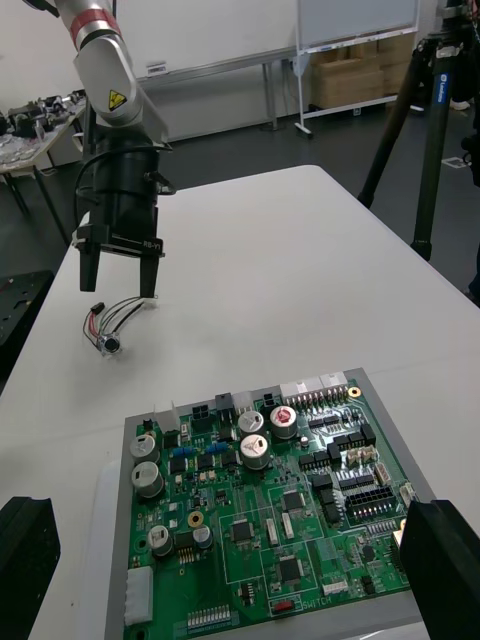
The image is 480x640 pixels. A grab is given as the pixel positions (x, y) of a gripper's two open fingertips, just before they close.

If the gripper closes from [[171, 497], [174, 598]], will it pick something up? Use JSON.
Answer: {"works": true}

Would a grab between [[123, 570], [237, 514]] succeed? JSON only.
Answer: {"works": true}

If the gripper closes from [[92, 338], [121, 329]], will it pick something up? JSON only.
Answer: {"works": false, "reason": "misses"}

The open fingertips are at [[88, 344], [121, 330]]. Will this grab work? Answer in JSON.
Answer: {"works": false, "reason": "misses"}

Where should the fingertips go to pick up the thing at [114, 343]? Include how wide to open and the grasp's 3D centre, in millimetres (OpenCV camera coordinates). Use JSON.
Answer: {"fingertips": [[96, 352], [127, 343]], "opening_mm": 49, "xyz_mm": [-191, 42, 614]}

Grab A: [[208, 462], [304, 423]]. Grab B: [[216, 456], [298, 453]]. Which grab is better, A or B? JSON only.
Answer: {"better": "B", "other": "blocked"}

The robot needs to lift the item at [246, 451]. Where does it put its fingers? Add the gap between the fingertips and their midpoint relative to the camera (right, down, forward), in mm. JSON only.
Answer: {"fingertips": [[250, 402], [265, 492]], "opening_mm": 71, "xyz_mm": [16, 83, 268]}

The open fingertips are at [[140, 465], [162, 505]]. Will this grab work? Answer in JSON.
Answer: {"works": false, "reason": "blocked"}

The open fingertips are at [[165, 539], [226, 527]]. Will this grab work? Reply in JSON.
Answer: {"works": false, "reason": "misses"}

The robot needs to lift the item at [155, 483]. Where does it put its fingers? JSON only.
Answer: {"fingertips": [[106, 500], [193, 467]]}

